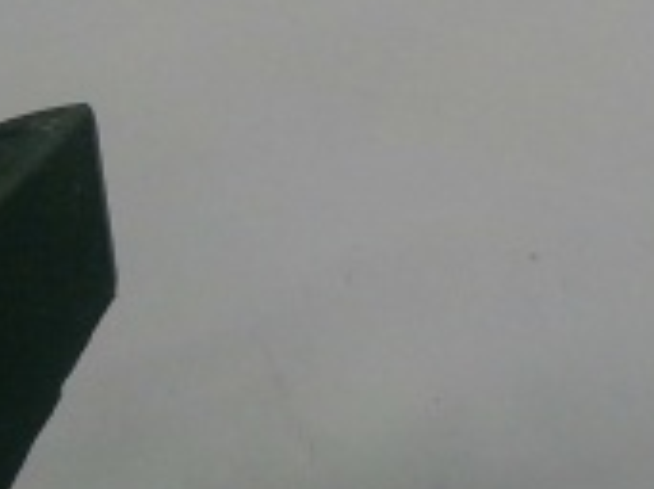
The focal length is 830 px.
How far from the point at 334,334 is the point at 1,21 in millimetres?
155

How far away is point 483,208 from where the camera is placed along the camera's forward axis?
0.193m

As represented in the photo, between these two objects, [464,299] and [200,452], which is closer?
[200,452]

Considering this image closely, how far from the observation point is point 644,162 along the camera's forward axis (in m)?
0.204

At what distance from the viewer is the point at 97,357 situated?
0.542 feet

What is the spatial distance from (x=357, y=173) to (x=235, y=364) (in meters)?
0.061

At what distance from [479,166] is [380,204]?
0.094 ft

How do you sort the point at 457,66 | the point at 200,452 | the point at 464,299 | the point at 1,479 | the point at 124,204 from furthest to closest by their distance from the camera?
the point at 457,66 > the point at 124,204 > the point at 464,299 > the point at 200,452 > the point at 1,479

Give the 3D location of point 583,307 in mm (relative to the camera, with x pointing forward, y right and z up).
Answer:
(172, 54, -13)

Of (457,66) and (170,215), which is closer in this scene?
(170,215)

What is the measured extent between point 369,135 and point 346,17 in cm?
5.9

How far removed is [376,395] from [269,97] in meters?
0.098

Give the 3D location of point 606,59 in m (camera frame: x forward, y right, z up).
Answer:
(0.236, 0.083, 0.055)

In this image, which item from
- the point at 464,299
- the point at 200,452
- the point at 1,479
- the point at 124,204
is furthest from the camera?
the point at 124,204

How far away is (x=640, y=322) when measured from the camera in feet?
0.553

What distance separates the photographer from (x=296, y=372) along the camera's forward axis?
6.39 inches

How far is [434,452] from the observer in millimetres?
150

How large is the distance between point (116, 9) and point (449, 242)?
137 mm

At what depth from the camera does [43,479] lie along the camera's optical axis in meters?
0.147

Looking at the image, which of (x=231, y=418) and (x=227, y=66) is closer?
(x=231, y=418)

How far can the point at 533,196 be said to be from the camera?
19.6 cm

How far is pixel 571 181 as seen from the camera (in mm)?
200

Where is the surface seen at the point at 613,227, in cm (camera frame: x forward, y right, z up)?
(18.8, 6.7, 0.4)
